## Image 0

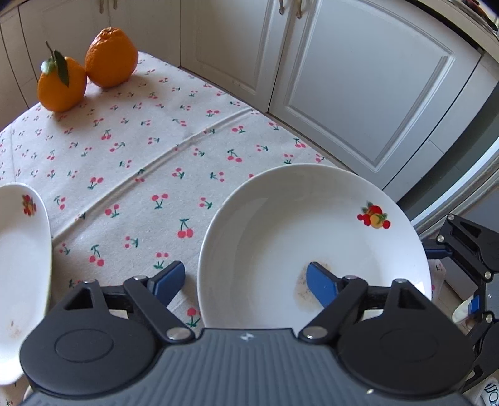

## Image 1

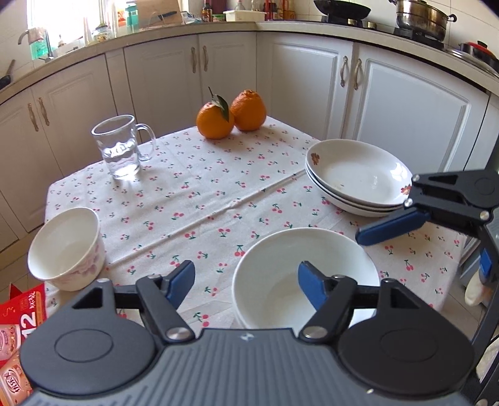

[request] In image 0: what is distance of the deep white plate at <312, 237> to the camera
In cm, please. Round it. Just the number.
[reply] 18
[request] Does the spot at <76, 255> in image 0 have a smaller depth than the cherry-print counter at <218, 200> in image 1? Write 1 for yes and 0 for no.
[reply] 1
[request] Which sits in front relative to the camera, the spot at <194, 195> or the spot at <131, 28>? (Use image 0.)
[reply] spot at <194, 195>
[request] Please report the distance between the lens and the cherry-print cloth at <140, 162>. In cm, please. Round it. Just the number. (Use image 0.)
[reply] 20
